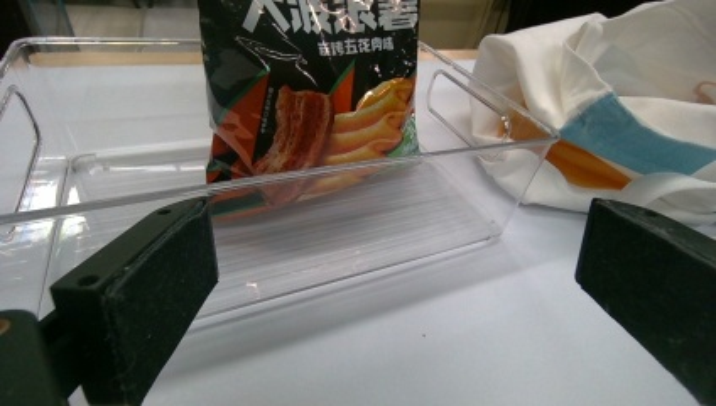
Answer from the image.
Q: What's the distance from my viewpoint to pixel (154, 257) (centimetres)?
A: ~6.5 cm
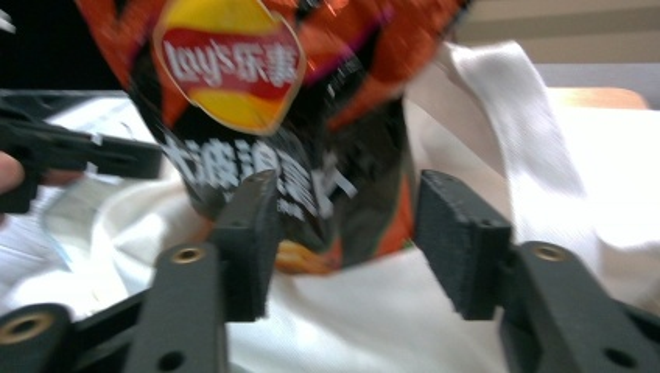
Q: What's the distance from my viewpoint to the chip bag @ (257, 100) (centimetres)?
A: ~12.1 cm
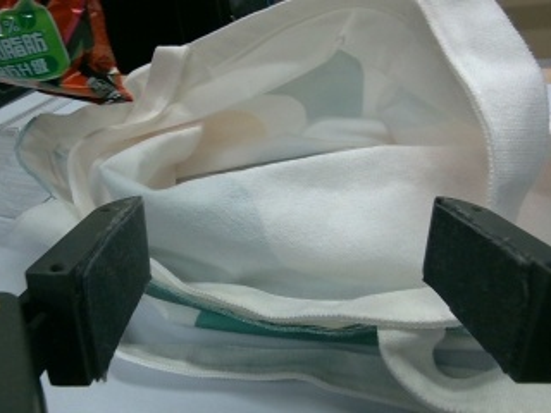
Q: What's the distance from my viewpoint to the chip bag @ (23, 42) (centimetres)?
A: ~17.0 cm
